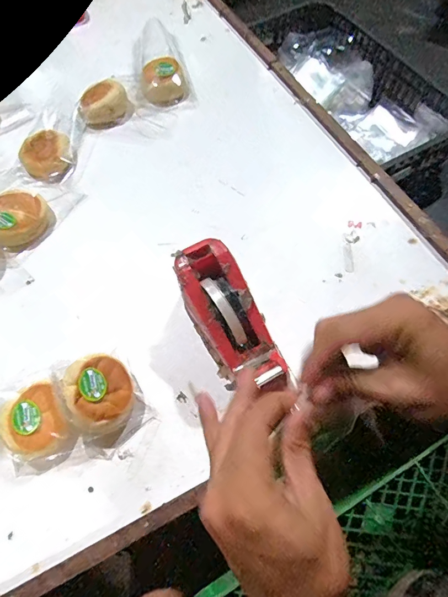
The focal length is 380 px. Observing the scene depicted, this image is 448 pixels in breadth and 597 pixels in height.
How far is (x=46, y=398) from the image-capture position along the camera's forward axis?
44.7 centimetres

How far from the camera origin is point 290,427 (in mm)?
233

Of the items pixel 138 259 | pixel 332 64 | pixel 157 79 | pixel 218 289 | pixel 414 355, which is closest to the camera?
pixel 414 355

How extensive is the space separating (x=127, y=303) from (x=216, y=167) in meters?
0.27

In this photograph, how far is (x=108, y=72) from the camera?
0.73 m

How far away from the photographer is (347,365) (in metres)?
0.25

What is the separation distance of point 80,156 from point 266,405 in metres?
0.57

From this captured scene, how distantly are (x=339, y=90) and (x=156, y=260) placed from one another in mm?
772

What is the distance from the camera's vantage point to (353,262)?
1.792 ft

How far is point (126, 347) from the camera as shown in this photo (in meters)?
0.51

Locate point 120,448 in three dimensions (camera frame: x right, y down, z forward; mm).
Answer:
(-125, 181, 454)

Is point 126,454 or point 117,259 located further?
point 117,259

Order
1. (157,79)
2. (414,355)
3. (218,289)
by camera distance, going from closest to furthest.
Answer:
1. (414,355)
2. (218,289)
3. (157,79)

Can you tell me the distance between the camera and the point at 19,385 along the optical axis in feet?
1.49

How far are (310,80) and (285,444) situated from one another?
3.514 ft

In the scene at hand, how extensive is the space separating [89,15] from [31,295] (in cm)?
68.6

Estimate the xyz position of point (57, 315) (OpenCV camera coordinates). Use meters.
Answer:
(-0.238, 0.024, 0.537)

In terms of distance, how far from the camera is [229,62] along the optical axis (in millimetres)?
735

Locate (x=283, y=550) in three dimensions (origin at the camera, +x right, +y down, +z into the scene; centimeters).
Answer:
(3.0, 12.7, 18.9)

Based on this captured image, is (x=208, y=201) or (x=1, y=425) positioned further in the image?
(x=208, y=201)

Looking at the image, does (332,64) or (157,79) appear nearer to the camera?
(157,79)

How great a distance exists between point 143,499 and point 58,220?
0.42 meters

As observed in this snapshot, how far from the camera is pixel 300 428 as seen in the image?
9.19 inches
